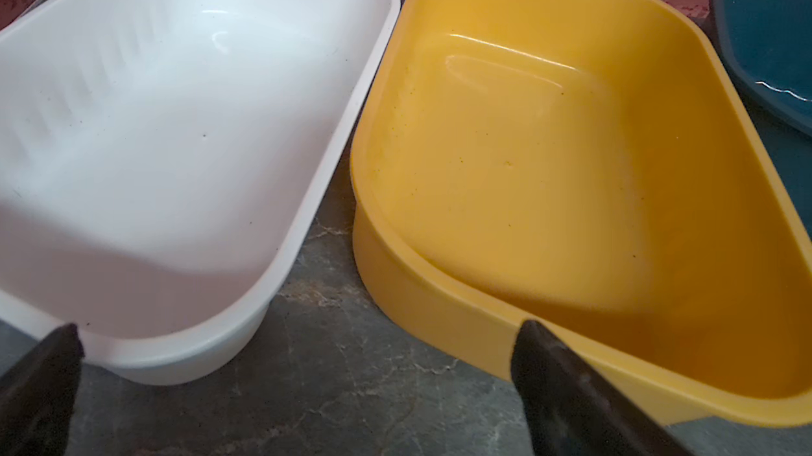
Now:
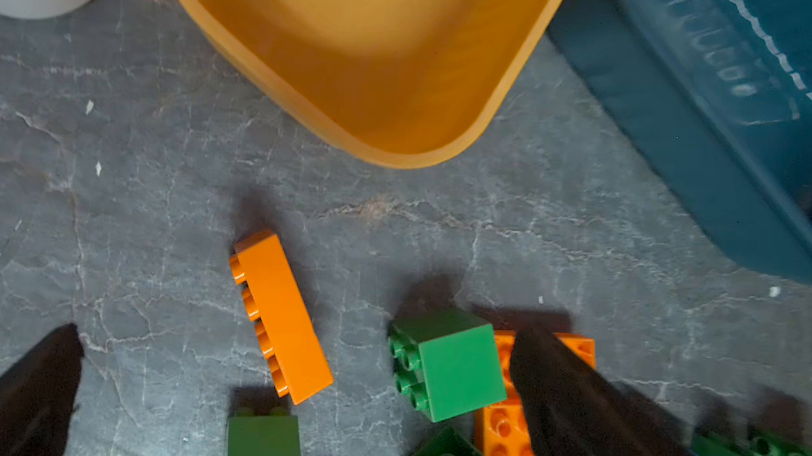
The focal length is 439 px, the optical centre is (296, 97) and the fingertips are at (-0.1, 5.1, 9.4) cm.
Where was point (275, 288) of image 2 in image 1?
out of view
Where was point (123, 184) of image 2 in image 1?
out of view
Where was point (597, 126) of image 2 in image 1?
out of view
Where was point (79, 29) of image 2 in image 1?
[246, 374]
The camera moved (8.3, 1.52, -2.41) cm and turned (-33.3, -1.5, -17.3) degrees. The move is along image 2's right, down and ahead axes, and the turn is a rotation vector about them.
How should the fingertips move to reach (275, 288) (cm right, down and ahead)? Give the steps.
Match in image 1: out of view, so can't triangulate
Estimated depth ~ 19.4 cm
Right of the camera ~ -0.9 cm
Down from the camera ~ 7.9 cm
From the fingertips = (right, down, depth) - fingertips = (-0.9, 7.9, 19.4) - (-0.1, 5.1, 9.4) = (-0.8, 2.8, 10.0) cm
Would the fingertips close on that exact spot? no
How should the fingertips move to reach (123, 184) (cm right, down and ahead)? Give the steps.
Match in image 1: out of view, so can't triangulate
Estimated depth ~ 21.6 cm
Right of the camera ~ -8.5 cm
Down from the camera ~ 4.0 cm
From the fingertips = (right, down, depth) - fingertips = (-8.5, 4.0, 21.6) - (-0.1, 5.1, 9.4) = (-8.4, -1.1, 12.2) cm
Would the fingertips close on that exact spot? no
